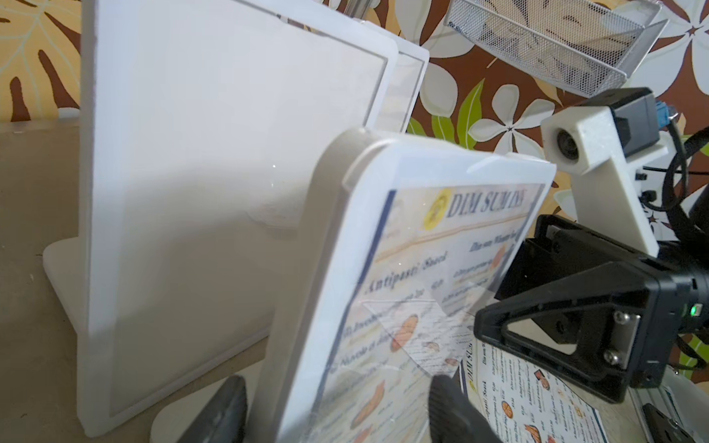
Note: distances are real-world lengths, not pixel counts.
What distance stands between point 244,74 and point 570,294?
17.9 cm

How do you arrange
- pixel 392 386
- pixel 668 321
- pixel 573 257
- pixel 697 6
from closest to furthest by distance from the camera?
pixel 392 386 < pixel 668 321 < pixel 573 257 < pixel 697 6

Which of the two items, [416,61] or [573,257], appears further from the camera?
[416,61]

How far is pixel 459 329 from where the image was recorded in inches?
6.86

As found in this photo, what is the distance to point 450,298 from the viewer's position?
0.139 m

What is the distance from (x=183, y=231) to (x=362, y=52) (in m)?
0.130

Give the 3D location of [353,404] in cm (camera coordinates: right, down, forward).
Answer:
(0.0, 5.6, 11.4)

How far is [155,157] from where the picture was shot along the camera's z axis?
0.124 metres

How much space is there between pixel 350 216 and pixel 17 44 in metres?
0.394

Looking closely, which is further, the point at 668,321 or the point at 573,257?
the point at 573,257

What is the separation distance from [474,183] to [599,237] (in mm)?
157

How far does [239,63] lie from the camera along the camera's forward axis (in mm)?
131

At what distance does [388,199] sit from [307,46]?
11.4 centimetres

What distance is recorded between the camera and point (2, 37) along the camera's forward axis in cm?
26.8

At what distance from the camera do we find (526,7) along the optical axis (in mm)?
576

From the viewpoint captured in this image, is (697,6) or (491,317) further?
(697,6)

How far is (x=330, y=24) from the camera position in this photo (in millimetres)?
157

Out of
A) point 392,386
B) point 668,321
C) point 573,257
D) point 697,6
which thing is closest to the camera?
point 392,386

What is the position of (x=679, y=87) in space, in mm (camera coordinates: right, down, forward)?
(505, -197, 529)

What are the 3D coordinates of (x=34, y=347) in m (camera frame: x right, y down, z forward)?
(-0.183, 0.067, 0.188)

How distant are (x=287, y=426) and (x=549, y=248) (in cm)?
22.1

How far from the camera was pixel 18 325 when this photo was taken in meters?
0.191

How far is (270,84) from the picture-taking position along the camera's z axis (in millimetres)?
148
